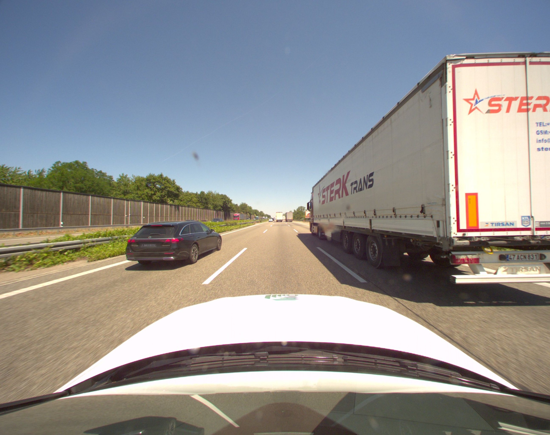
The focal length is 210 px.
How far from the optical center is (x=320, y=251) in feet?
30.6

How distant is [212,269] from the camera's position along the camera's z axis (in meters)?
6.27

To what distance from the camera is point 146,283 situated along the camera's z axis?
495cm

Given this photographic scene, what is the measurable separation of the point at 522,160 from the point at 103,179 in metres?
58.8

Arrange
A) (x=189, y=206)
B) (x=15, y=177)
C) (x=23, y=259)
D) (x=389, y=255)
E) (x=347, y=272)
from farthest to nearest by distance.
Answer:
(x=189, y=206), (x=15, y=177), (x=23, y=259), (x=347, y=272), (x=389, y=255)

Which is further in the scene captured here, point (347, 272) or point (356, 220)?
point (356, 220)

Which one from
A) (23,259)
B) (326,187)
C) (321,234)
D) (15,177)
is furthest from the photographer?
(15,177)

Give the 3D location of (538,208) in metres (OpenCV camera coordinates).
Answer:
(2.83, -0.08, 2.25)

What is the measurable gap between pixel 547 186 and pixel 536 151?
1.36 ft

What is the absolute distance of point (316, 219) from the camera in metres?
15.6

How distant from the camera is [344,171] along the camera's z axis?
839cm

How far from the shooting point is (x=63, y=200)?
27095mm

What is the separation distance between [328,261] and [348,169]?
3579 millimetres

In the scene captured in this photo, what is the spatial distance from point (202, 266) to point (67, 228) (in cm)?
3026

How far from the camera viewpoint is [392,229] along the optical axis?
4893 mm

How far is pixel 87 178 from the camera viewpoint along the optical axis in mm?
37554

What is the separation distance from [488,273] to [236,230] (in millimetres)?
26321

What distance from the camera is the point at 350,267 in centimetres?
619

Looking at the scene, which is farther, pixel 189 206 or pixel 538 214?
pixel 189 206

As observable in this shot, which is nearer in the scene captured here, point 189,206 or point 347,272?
point 347,272

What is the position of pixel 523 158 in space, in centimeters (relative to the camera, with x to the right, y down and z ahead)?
(300, -70, 252)

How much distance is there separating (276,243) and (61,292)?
30.5 feet

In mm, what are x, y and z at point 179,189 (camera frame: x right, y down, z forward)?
(-26007, -6957, 54049)
